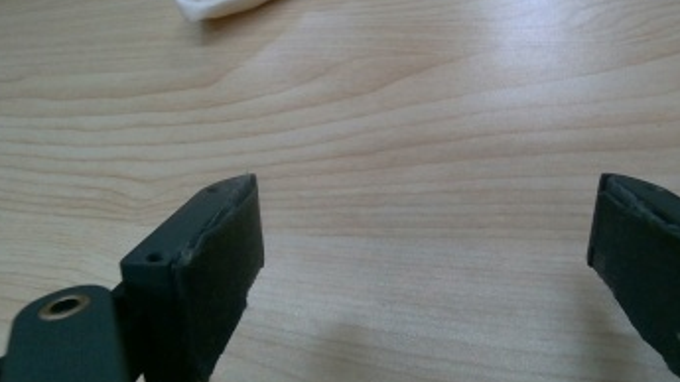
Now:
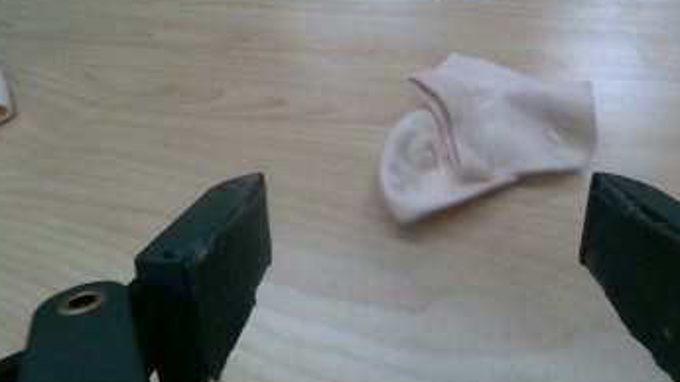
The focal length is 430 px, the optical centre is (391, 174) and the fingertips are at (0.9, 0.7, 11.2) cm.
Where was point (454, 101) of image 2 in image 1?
out of view
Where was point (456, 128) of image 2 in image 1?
out of view
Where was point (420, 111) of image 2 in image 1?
out of view
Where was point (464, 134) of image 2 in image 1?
out of view
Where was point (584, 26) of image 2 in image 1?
out of view
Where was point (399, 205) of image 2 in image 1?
[191, 7]
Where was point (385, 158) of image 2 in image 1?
out of view
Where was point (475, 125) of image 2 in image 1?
out of view
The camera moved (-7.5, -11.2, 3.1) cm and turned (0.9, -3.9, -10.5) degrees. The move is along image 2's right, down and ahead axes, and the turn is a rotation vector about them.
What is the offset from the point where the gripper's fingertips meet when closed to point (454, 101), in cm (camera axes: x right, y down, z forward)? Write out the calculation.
Same point in image 1: out of view, so can't triangulate
Depth ~ 22.5 cm
Right of the camera = (x - centre x) * depth / focal length = (454 - 391) * 22.5 / 430 = 3.3 cm
Down from the camera = (y - centre y) * depth / focal length = (101 - 174) * 22.5 / 430 = -3.8 cm
Offset = (right, down, depth) - fingertips = (3.3, -3.8, 22.5) - (0.9, 0.7, 11.2) = (2.4, -4.5, 11.3) cm
Would the fingertips close on that exact spot? no
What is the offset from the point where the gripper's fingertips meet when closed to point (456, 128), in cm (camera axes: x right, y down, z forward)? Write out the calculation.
Same point in image 1: out of view, so can't triangulate
Depth ~ 22.1 cm
Right of the camera = (x - centre x) * depth / focal length = (456 - 391) * 22.1 / 430 = 3.3 cm
Down from the camera = (y - centre y) * depth / focal length = (128 - 174) * 22.1 / 430 = -2.4 cm
Offset = (right, down, depth) - fingertips = (3.3, -2.4, 22.1) - (0.9, 0.7, 11.2) = (2.4, -3.1, 10.9) cm
Would the fingertips close on that exact spot? no
